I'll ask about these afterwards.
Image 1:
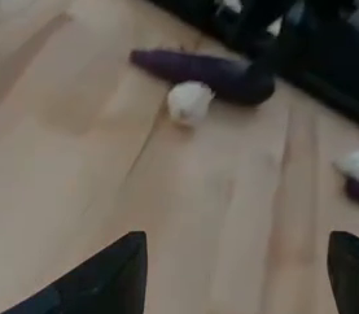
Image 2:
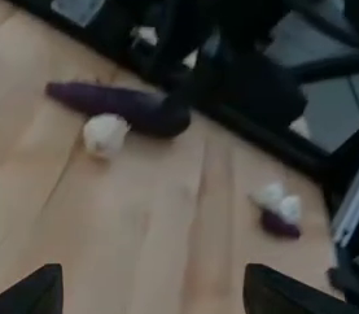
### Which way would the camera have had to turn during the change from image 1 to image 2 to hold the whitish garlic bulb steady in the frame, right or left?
left

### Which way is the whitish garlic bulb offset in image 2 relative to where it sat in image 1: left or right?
left

